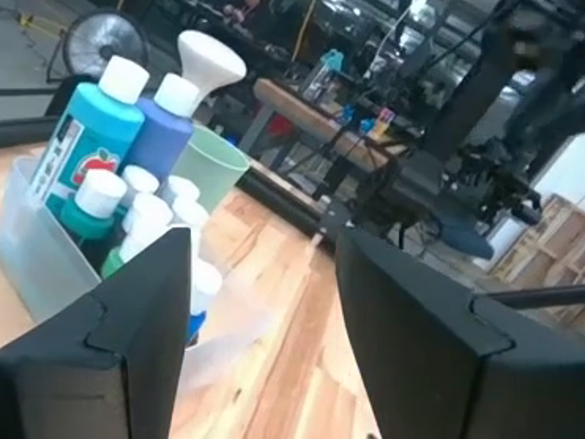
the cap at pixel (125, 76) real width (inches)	1.1
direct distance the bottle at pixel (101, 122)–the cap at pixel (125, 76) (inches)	1.3
